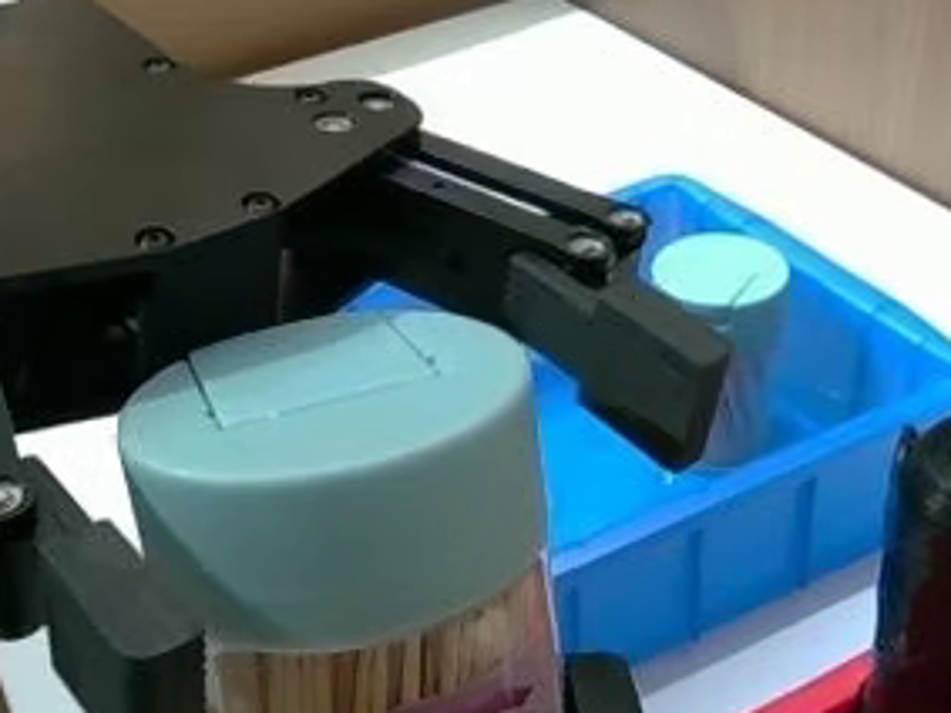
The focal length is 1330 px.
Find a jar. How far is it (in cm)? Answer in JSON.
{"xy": [334, 469], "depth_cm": 12.8}
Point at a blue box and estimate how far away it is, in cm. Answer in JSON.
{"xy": [663, 553], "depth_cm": 41.6}
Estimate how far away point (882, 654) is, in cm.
30.4
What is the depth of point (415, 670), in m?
0.13
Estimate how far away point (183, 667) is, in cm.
13.4
